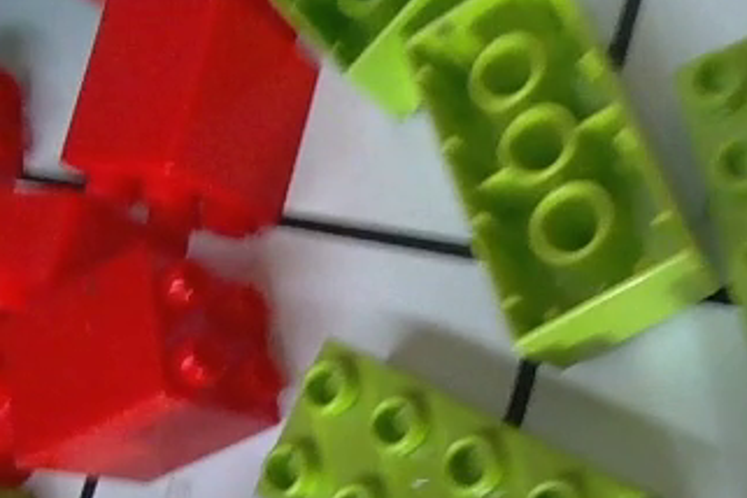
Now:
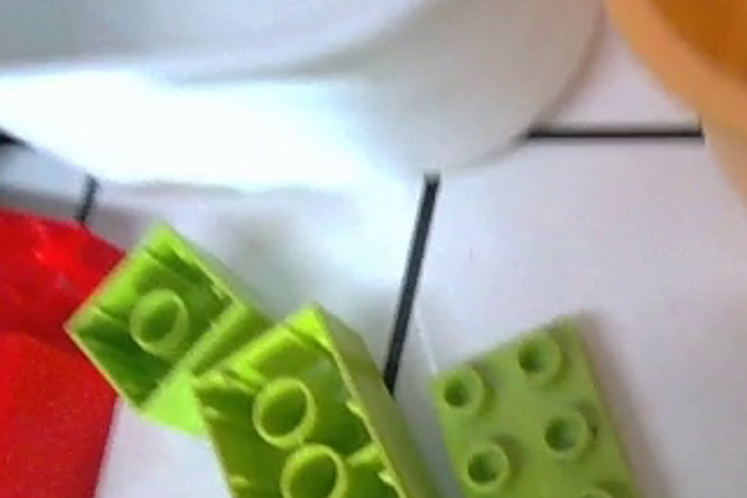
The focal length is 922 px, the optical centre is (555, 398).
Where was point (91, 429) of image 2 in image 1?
[290, 109]
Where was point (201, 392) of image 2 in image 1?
[415, 50]
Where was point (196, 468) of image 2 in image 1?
[397, 163]
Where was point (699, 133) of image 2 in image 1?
out of view
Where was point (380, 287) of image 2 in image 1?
out of view
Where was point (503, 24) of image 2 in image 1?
out of view
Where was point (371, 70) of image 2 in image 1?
out of view
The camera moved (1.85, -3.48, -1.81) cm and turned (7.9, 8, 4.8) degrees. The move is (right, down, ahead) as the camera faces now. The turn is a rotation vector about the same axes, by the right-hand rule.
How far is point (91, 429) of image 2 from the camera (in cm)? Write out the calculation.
In image 1: (290, 109)
Lens distortion: small
Without the rotation = (290, 109) rotated by (-7.9, -8, -4.8) degrees = (136, 261)
Shift in y = 261 − 429 = -168 px
Pixels from centre = 261 − 398 = -137 px
Depth = (focal length × move down − pixels from centre × move ahead) ÷ shift = (922 × (-3.48) − (-137) × (-1.81)) ÷ (-168) = (-3208.56 − 247.97) ÷ (-168) = -3456.53 ÷ (-168) = 20.6 cm
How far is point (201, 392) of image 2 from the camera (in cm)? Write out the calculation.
In image 1: (415, 50)
Lens distortion: small
Without the rotation = (415, 50) rotated by (-7.9, -8, -4.8) degrees = (265, 198)
Shift in y = 198 − 392 = -194 px
Pixels from centre = 198 − 398 = -200 px
Depth = (focal length × move down − pixels from centre × move ahead) ÷ shift = (922 × (-3.48) − (-200) × (-1.81)) ÷ (-194) = (-3208.56 − 362) ÷ (-194) = -3570.56 ÷ (-194) = 18.4 cm
